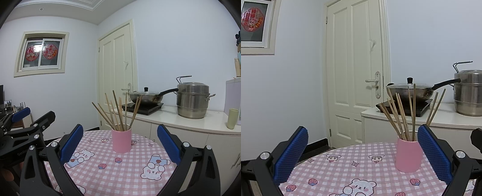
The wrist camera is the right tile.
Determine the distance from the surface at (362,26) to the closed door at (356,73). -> approximately 0.51 metres
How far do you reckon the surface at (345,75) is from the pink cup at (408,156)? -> approximately 1.30 metres
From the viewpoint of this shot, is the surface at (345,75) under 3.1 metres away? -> yes
